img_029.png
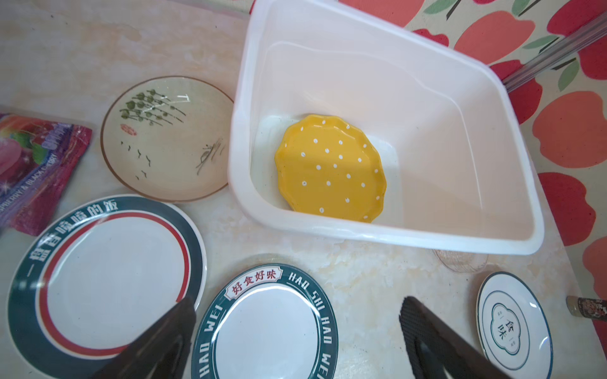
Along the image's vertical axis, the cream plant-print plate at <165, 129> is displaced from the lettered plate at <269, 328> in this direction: up.
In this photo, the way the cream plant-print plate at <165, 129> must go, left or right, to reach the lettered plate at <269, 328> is right.
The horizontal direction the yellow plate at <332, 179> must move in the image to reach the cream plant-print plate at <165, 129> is left.
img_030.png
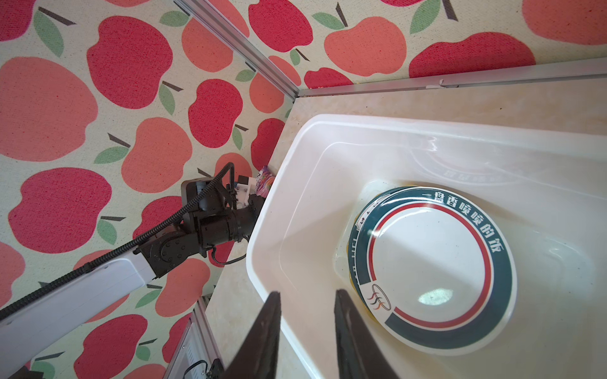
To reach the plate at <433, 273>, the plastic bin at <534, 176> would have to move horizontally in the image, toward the left.
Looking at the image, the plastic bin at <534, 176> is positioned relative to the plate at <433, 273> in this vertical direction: up.
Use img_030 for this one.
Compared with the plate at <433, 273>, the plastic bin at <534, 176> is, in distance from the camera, closer.
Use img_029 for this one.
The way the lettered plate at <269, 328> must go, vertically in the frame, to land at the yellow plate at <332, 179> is up.
